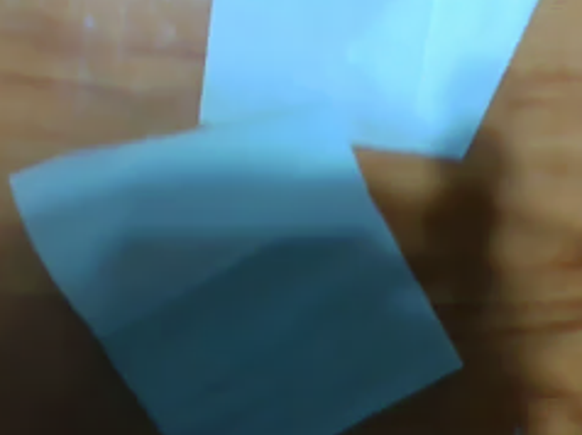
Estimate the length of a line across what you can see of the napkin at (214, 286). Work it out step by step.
True size: about 11.4 cm
Endpoints: (102, 341), (375, 209)
Apparent size = sqrt((375 - 102)^2 + (341 - 209)^2) = 303 px
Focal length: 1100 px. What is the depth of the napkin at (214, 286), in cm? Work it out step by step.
Distance from the camera = focal length * true size / apparent size = 1100 * 11.4 / 303 = 41.4 cm
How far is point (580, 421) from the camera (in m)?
0.444
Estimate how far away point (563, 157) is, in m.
0.416
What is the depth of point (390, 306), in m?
0.423
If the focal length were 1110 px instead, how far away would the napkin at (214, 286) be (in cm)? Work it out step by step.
Distance from the camera = focal length * true size / apparent size = 1110 * 11.4 / 303 = 41.8 cm
